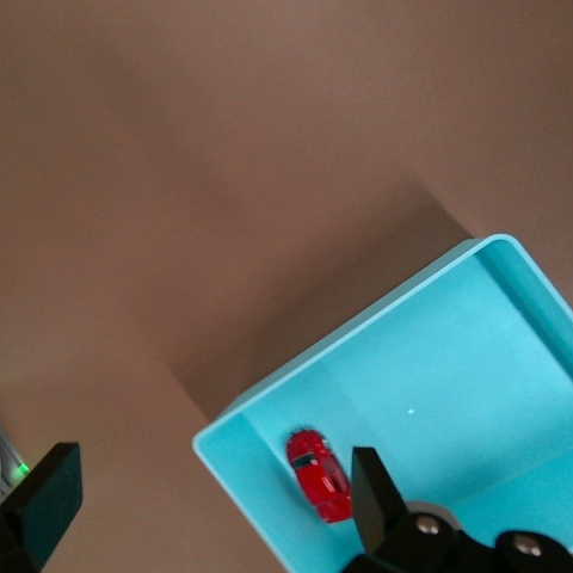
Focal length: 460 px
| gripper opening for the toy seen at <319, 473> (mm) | 46 |
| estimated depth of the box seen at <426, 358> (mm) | 455 |
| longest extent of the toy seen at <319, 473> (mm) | 98 |
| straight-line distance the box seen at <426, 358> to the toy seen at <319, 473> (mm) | 157 |
